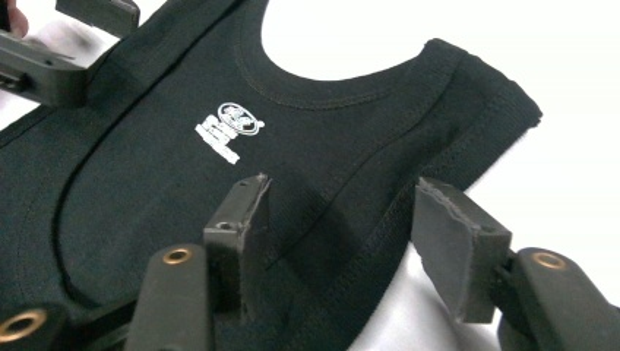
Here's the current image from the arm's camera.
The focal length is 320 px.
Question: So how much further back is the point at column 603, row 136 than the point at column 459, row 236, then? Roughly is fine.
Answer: Roughly 40 millimetres.

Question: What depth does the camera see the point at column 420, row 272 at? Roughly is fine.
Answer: Roughly 102 millimetres.

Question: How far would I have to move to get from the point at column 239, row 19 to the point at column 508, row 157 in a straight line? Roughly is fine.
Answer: Roughly 147 millimetres.

